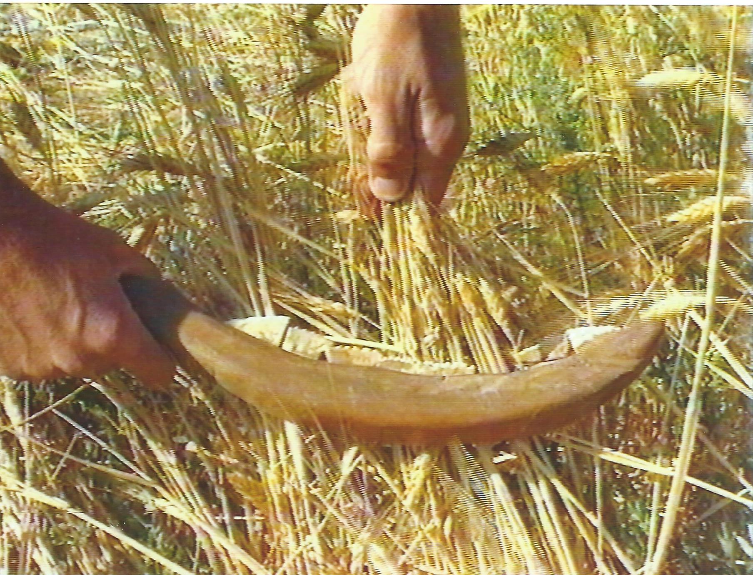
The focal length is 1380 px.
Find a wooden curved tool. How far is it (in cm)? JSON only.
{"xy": [397, 390], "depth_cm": 76.4}
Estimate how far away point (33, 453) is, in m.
0.796
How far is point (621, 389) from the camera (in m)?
0.778
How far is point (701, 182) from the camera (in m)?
0.790
